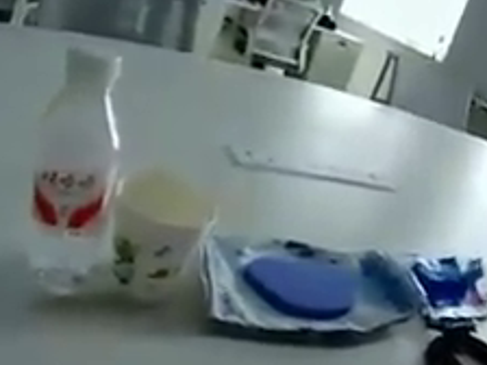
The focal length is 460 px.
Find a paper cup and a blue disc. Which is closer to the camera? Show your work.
Paper cup: at (164, 216), depth: about 32.0 cm
Blue disc: at (307, 290), depth: about 39.8 cm
Comparison: 32.0 < 39.8
Answer: paper cup
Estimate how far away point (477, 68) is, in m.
2.82
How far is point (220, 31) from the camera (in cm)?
351.6
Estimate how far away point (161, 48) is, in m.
1.06
